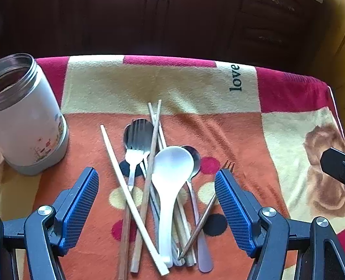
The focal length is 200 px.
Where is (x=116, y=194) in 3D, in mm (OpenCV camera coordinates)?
(-66, 67, 229)

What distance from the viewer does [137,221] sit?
0.201 metres

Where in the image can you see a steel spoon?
(193,166)

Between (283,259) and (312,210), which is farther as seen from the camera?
(312,210)

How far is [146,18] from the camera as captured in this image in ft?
2.707

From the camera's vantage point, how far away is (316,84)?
0.377 m

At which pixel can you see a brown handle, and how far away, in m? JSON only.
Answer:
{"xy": [200, 224], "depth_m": 0.214}

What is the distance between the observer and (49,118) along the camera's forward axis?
195 mm

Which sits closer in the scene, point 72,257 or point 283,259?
point 283,259

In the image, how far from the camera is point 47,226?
0.214ft

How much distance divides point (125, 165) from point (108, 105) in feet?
0.338

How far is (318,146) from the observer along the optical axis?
1.083 ft

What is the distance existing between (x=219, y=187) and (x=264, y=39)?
1.128 metres

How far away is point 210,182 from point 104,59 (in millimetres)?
253

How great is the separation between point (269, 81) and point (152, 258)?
1.184 ft

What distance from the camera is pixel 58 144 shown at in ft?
0.734

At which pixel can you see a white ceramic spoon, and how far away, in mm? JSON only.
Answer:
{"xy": [170, 170], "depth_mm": 242}

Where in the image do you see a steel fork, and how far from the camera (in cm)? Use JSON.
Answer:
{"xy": [132, 161], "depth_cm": 25.4}

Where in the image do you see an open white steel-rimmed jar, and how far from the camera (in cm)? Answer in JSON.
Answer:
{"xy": [20, 112], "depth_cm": 15.4}

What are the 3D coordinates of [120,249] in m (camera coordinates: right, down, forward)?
(-0.052, 0.117, 0.186)

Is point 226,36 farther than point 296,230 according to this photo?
Yes

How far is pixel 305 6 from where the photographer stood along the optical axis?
0.743 meters
